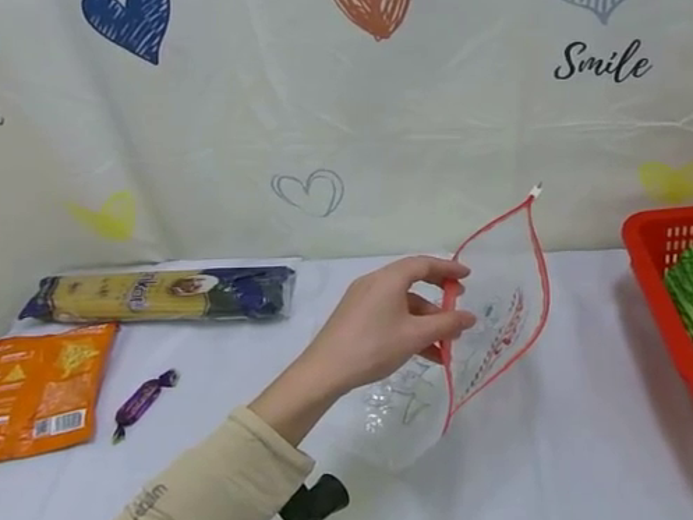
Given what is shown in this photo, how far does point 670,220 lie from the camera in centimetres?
57.3

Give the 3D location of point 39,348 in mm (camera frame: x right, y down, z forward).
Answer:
(-304, 94, 727)

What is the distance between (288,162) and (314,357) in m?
0.329

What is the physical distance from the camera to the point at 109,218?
0.748 m

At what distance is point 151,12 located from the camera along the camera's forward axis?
572 mm

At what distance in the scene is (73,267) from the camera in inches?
31.52

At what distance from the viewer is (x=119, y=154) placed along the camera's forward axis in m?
0.697

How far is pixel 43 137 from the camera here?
0.667m

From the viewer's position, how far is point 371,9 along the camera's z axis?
0.544 m

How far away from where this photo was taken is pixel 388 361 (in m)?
0.432

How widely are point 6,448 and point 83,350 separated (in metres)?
0.107

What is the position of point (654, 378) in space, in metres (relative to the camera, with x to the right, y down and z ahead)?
(0.280, 0.121, 0.586)

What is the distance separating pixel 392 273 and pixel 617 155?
0.329 meters

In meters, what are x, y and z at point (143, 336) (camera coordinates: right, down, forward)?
(-0.207, 0.085, 0.736)

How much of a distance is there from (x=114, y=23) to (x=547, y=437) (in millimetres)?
553

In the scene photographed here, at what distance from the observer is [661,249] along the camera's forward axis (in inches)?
22.88

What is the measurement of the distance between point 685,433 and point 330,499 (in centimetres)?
30.4

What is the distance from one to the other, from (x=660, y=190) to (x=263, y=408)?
18.96 inches
